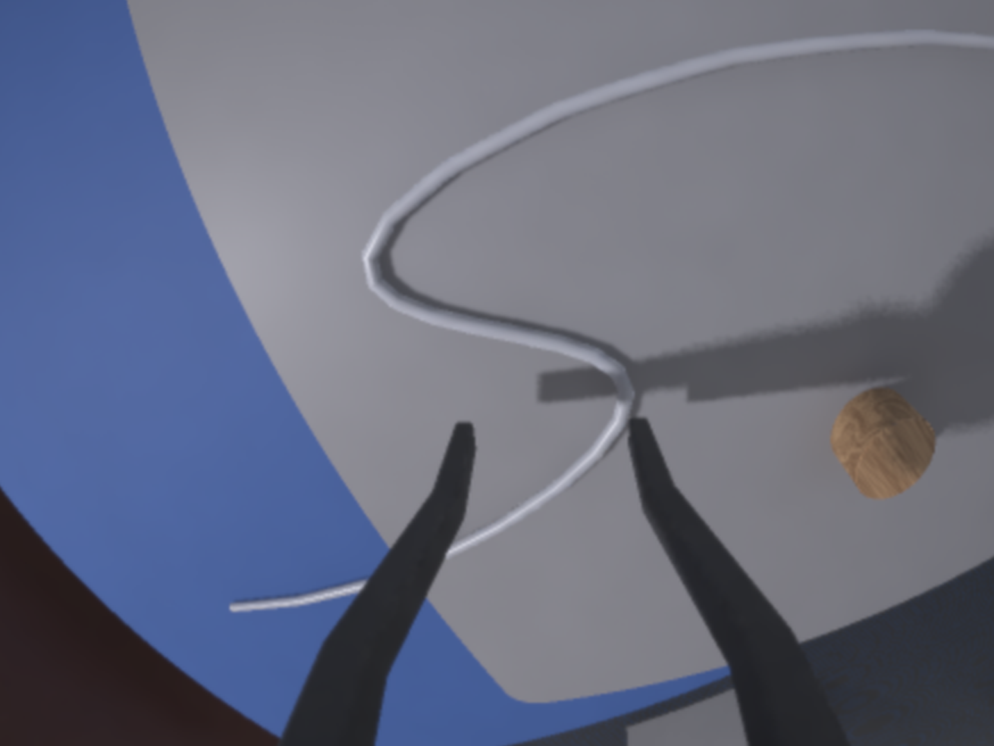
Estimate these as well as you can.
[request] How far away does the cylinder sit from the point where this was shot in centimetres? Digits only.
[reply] 13.5
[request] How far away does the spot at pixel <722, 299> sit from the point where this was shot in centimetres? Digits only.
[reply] 14.3
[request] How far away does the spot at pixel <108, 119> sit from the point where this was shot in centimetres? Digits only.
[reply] 12.4
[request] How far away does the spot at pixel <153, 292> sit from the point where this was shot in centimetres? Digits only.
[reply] 14.9
